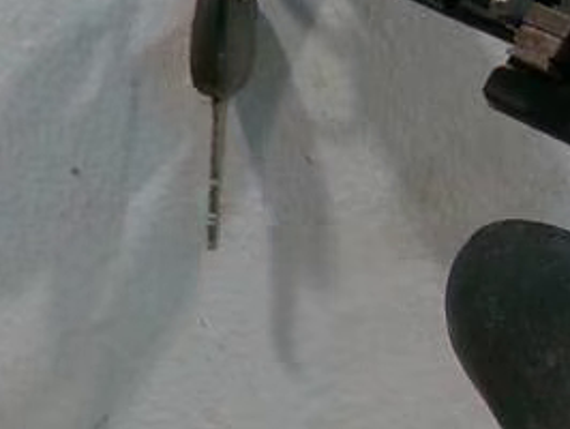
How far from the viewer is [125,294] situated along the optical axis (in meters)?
0.281

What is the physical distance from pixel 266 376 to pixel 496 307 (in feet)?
0.720

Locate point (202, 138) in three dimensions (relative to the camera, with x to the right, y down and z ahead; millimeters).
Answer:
(-26, -24, 269)

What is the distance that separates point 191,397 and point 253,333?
3.2 cm

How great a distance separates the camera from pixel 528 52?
18.3 cm

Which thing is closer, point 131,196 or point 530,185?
point 131,196

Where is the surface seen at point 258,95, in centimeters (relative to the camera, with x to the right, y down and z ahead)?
(-0.9, -3.7, 27.0)

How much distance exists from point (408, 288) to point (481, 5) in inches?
5.68

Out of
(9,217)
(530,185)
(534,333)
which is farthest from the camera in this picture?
(530,185)

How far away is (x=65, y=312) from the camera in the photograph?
27.6cm

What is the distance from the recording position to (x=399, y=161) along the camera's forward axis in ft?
0.973

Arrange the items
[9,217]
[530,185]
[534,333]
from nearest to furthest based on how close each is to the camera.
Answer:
[534,333] → [9,217] → [530,185]

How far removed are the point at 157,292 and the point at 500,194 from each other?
0.122 meters

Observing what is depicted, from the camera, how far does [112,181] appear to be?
264 millimetres

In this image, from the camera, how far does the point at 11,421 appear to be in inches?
11.21

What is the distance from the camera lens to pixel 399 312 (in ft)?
1.051

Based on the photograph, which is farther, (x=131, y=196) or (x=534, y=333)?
(x=131, y=196)

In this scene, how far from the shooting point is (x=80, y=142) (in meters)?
0.255

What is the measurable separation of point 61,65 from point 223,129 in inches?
2.15

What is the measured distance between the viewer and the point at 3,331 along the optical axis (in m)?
0.271

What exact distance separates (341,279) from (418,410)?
6.9 cm

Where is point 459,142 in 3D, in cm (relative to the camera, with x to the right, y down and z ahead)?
(5.6, -2.4, 30.1)
